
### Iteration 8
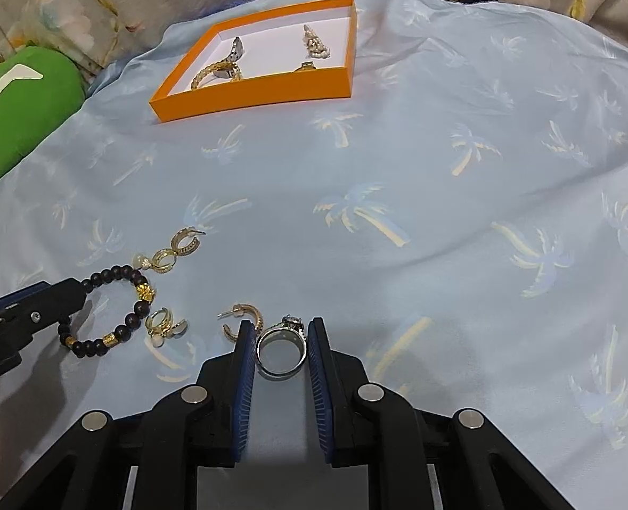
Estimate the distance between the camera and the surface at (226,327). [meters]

0.140

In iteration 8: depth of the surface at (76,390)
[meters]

0.127

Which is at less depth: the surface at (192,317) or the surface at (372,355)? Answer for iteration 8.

surface at (372,355)


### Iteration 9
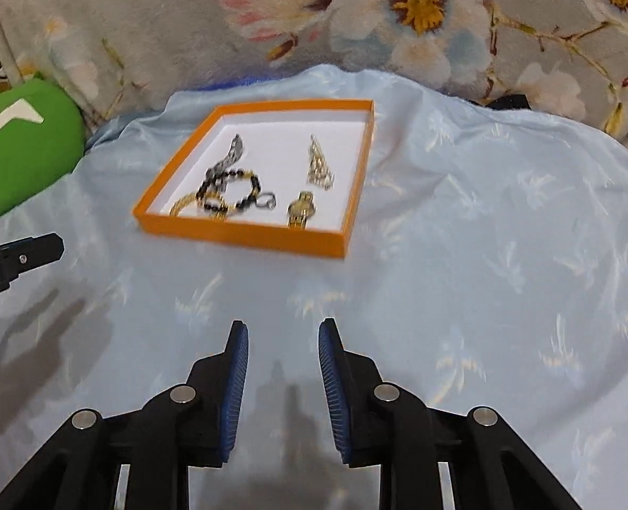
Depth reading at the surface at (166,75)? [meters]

0.438


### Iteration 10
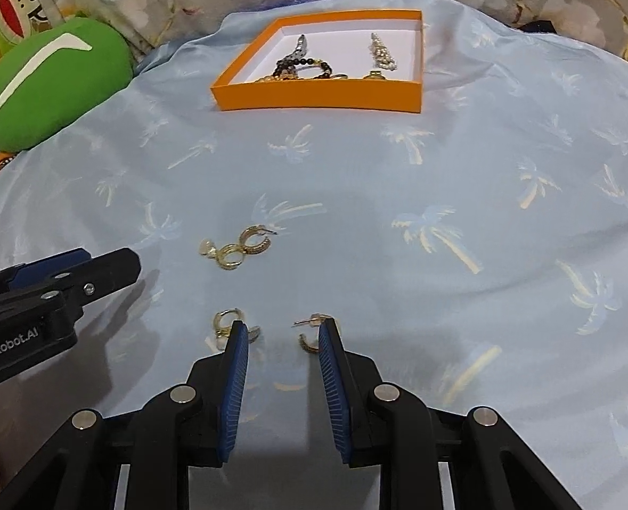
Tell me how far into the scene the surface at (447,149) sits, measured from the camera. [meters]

0.216

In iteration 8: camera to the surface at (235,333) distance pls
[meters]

0.139

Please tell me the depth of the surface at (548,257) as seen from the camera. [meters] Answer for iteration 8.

0.133

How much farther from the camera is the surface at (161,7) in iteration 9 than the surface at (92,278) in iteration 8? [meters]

0.170

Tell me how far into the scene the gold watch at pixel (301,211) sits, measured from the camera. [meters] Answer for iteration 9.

0.286

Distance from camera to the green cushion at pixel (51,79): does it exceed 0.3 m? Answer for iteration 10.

yes

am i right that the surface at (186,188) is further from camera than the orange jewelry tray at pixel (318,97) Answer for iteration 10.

no

